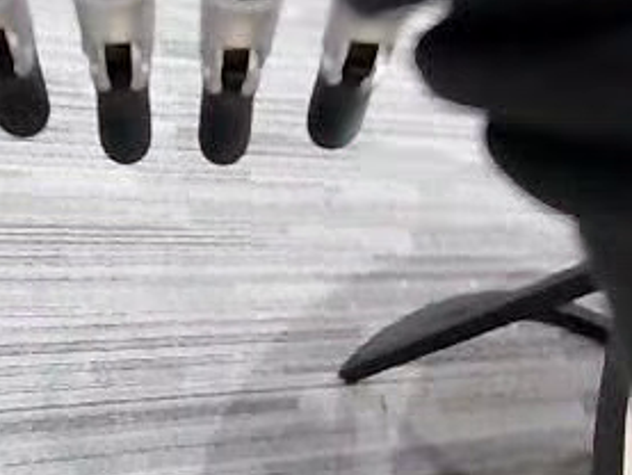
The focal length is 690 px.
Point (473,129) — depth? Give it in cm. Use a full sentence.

The distance from the camera to point (473,129) is 92 cm.

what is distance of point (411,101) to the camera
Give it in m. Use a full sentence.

The depth of point (411,101) is 0.89 m.

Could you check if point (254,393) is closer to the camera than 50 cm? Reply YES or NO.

NO.

